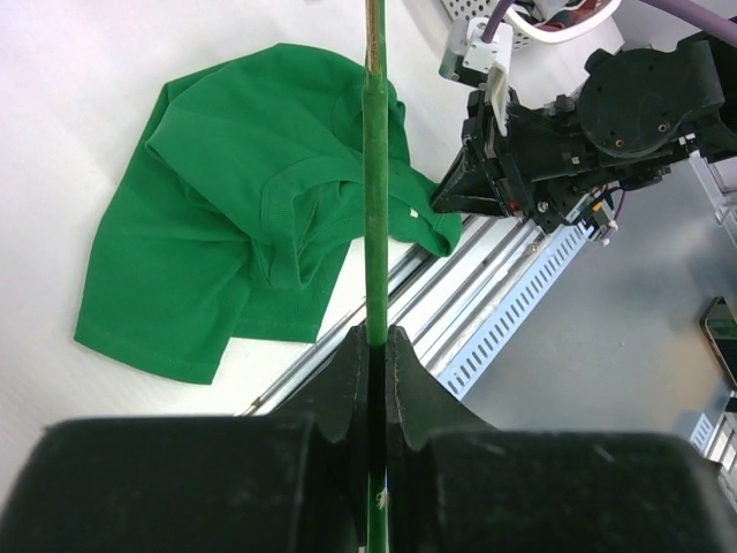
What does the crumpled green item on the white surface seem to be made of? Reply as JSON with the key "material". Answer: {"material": "fabric"}
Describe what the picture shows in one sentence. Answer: Seen from above a dark gripper, a green piece of clothing lies on a white surface while a black robotic arm reaches in from the right and touches its edge, with a white basket at the top.
What depth does the camera see the spot at 179,165 at? Measure in cm. Answer: Its depth is about 32.3 centimeters.
Depth of the spot at 461,154 minus depth of the spot at 51,264? Measure in cm. Answer: 8.2 centimeters behind.
Can you tell how far the spot at 222,336 is from the camera? Measure in cm. Answer: 36.0 centimeters, roughly.
Tell me how far into the scene the thin green bar at 374,207 sits, measured from the camera. Measure in cm. Answer: 11.2 centimeters from the camera.
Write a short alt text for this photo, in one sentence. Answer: A robot arm grips a crumpled green garment on a white table, seen from a wrist camera.
